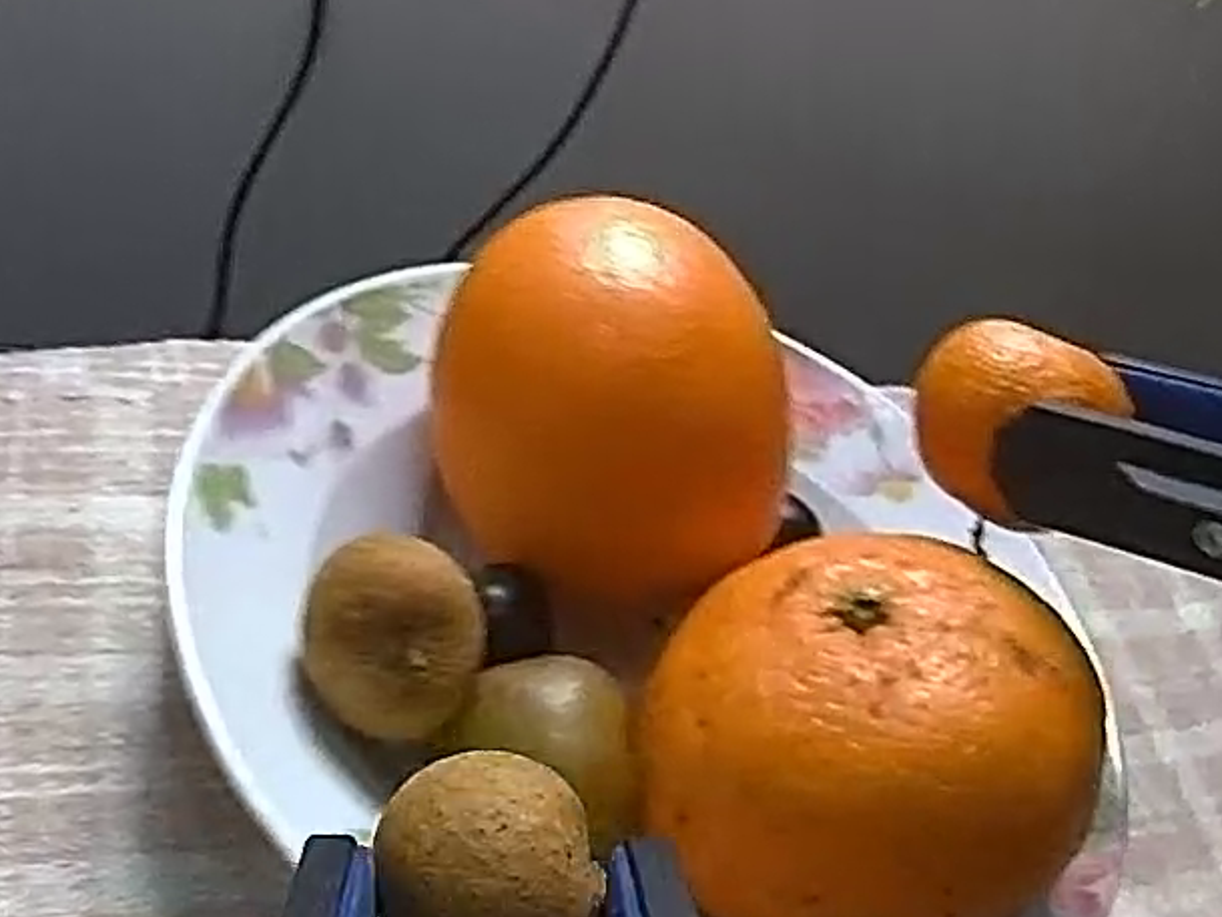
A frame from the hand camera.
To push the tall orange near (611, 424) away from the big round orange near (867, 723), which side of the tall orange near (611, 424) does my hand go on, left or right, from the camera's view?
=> right
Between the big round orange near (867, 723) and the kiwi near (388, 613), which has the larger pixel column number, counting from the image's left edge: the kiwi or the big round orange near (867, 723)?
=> the big round orange
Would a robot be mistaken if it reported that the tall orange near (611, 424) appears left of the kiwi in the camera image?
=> yes
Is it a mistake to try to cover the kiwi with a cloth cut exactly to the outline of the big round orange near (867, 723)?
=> no
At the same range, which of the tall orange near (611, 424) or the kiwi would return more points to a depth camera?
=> the tall orange
